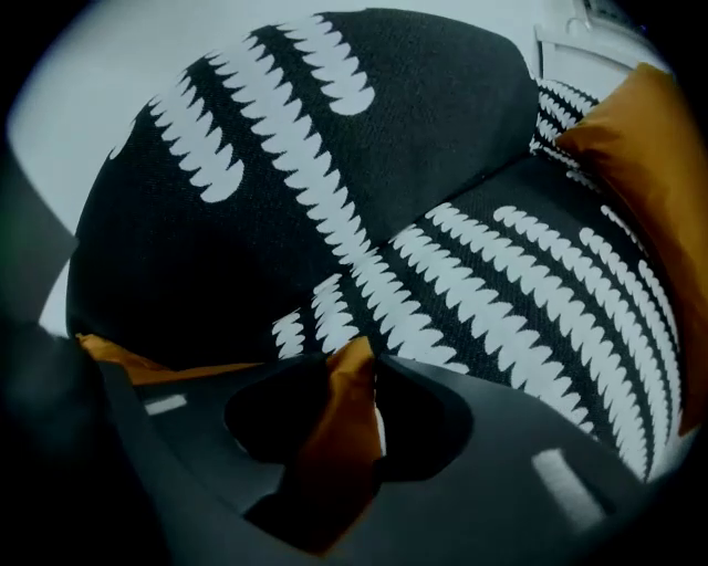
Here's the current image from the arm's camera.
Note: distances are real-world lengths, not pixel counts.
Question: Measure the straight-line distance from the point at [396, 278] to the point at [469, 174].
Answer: Estimated: 20.6 centimetres.

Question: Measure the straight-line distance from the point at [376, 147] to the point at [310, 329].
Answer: Estimated: 22.1 centimetres.

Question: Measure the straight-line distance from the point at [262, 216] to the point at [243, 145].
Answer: Estimated: 6.6 centimetres.

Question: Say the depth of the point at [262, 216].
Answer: The camera is 14.4 centimetres from the point at [262, 216].

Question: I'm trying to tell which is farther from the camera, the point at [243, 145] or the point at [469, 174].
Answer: That would be the point at [469, 174].

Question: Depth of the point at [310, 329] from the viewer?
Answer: That's 20.3 centimetres.

